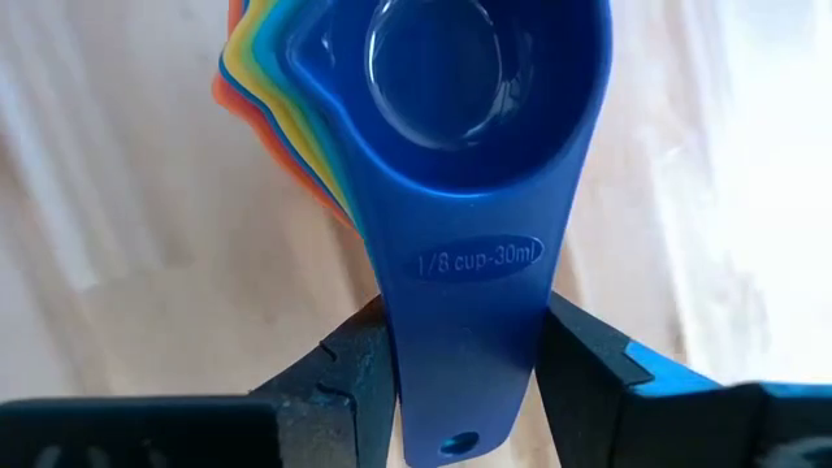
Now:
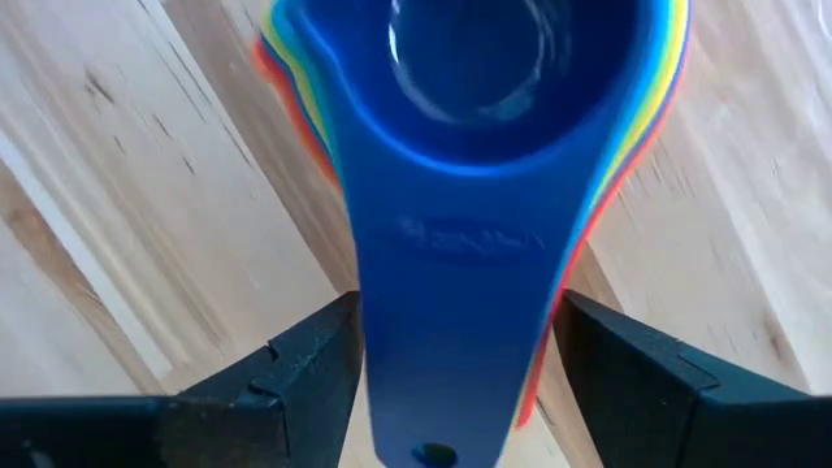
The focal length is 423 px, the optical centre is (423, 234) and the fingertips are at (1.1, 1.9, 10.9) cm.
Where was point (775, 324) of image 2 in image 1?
[680, 325]
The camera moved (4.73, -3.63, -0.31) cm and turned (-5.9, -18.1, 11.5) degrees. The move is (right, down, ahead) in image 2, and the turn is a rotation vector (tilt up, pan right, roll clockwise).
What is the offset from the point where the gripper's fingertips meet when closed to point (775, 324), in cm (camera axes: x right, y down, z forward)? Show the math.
Same point in image 1: (680, 325)
Lens distortion: small
Corrected for the turn = (680, 325) rotated by (5.9, 18.1, -11.5) degrees = (924, 217)
Disparity in x = 924 - 775 = 149 px
Pixels from centre = 924 - 423 = 501 px
Depth = (focal length * move right - pixels from centre * move ahead) / disparity = (423 * 4.73 - 501 * (-0.31)) / 149 = (2000.79 - (-155.31)) / 149 = 2156.1 / 149 = 14.5 cm
Right of the camera = (x - centre x) * depth / focal length = (775 - 423) * 14.5 / 423 = 12.1 cm
Down from the camera = (y - centre y) * depth / focal length = (324 - 234) * 14.5 / 423 = 3.1 cm
Offset = (right, down, depth) - fingertips = (12.1, 3.1, 14.5) - (1.1, 1.9, 10.9) = (11.0, 1.2, 3.6) cm
Would the fingertips close on that exact spot? no
